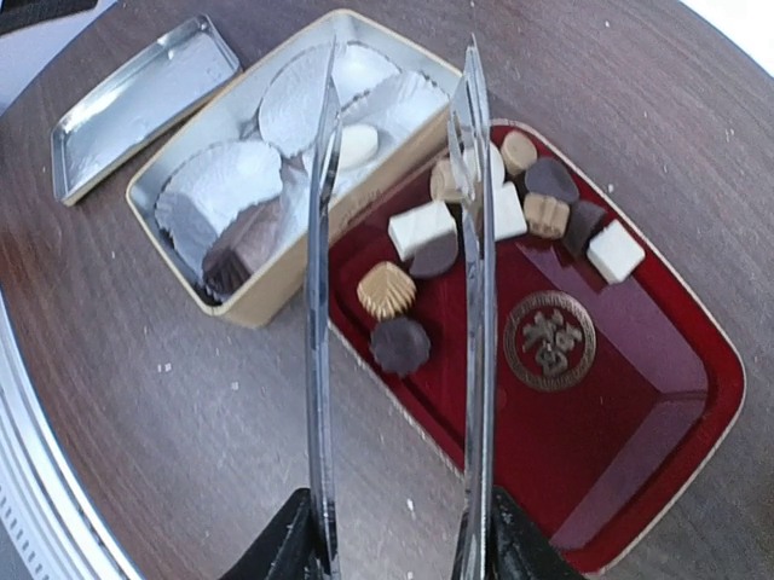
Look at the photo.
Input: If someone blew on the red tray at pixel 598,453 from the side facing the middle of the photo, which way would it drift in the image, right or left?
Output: right
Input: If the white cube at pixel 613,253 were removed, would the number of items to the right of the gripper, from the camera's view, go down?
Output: yes
